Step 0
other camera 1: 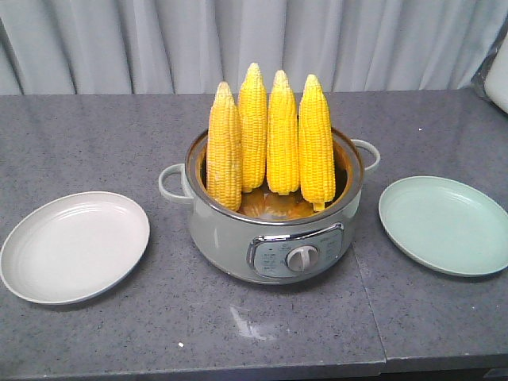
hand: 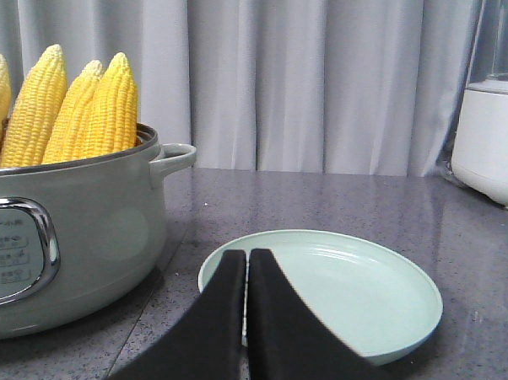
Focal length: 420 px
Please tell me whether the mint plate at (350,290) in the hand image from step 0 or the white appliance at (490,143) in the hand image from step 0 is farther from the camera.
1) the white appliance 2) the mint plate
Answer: 1
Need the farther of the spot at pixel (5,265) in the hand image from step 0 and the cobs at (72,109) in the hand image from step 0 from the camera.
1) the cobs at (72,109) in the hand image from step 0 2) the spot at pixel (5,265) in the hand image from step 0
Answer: 1
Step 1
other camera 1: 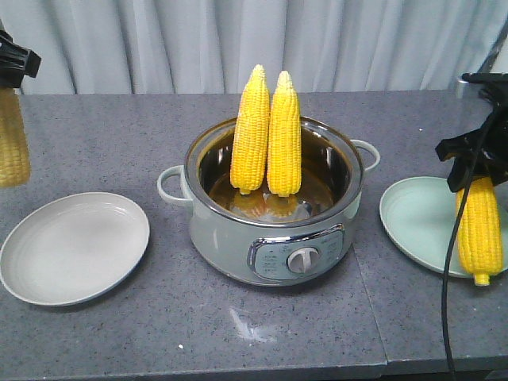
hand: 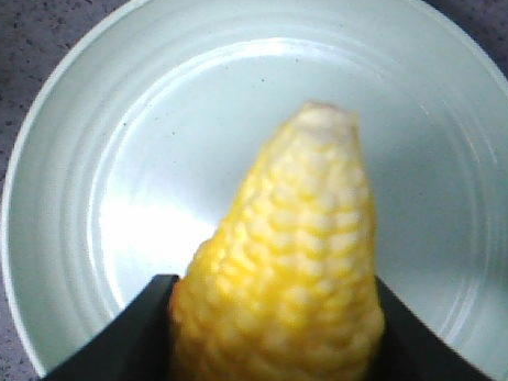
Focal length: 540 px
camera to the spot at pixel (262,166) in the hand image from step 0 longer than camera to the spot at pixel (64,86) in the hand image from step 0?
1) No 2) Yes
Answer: 2
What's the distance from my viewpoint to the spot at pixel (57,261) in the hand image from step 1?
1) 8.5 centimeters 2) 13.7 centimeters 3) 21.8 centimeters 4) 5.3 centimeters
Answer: 3
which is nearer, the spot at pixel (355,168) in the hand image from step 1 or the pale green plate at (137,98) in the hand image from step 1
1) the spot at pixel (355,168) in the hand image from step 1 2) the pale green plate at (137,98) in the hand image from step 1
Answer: 1
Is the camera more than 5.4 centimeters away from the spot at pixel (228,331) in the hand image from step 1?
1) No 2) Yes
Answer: 2
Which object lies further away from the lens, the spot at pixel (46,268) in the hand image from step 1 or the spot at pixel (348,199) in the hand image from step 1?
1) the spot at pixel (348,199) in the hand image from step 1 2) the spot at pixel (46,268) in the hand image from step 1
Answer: 2
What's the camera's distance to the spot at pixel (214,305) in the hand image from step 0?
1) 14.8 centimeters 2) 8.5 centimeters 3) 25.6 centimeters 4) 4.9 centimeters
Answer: 2
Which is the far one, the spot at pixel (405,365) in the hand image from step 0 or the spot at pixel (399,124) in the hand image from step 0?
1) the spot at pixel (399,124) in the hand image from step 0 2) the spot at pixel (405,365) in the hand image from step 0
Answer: 1
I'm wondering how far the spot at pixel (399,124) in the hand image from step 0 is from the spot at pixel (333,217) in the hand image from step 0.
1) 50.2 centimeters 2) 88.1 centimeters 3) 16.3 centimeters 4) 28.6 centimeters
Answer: 4
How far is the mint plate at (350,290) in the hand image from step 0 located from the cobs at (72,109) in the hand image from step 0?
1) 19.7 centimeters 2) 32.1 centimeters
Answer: 2
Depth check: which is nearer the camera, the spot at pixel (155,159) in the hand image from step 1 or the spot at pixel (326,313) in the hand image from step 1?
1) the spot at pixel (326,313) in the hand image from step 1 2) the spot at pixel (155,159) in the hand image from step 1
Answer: 1
